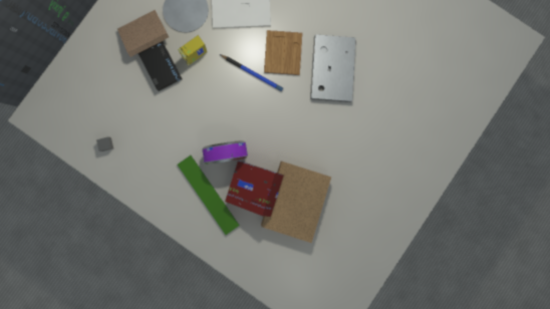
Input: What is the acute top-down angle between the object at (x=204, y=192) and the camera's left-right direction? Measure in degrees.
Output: about 55°
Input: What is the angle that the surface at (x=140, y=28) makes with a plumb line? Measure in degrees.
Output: about 64°
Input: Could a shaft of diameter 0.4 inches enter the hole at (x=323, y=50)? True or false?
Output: true
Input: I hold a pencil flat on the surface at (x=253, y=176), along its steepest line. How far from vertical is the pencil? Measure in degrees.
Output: about 60°
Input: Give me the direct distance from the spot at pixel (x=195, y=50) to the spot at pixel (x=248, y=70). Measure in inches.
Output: about 4.8 inches
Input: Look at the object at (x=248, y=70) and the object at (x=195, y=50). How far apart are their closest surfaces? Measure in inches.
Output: about 1.0 inches
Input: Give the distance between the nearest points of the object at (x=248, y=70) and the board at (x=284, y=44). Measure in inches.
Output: about 0.3 inches
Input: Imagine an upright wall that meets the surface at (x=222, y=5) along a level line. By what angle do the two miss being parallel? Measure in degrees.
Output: about 90°
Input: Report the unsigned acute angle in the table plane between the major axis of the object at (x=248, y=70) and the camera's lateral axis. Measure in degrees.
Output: about 30°
